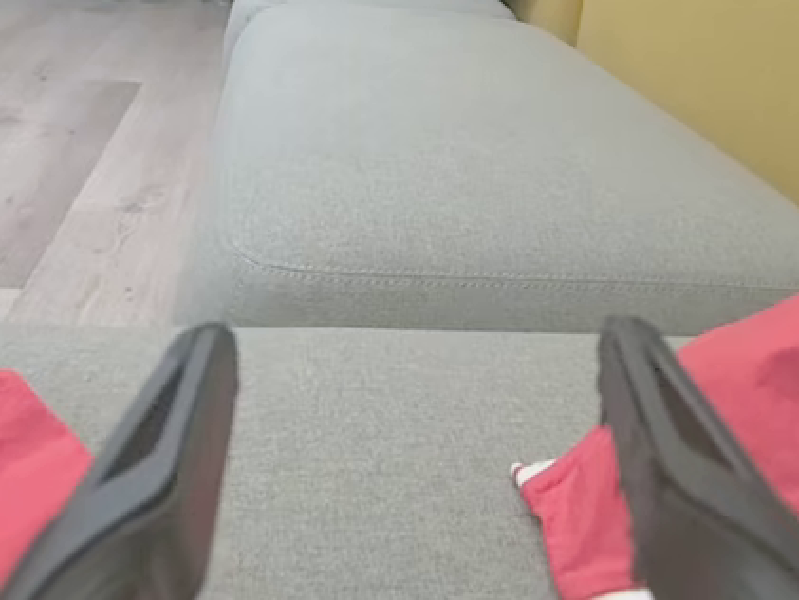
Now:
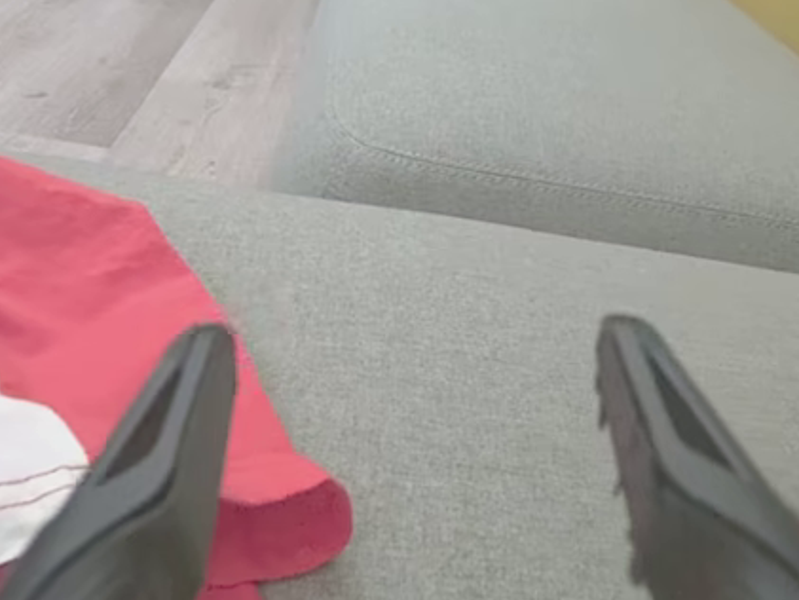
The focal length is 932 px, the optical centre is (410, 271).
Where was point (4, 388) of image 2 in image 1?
out of view
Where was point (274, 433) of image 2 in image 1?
hidden
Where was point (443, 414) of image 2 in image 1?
[327, 538]
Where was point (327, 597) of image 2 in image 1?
out of view
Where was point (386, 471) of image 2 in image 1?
out of view
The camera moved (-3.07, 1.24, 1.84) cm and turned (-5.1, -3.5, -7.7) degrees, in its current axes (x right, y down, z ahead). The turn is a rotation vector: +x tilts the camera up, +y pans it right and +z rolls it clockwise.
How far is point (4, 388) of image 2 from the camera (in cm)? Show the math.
Same point in image 1: out of view, so can't triangulate
Depth: about 26.0 cm
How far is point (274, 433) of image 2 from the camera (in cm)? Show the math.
Same point in image 1: hidden, so can't triangulate
Depth: about 28.6 cm
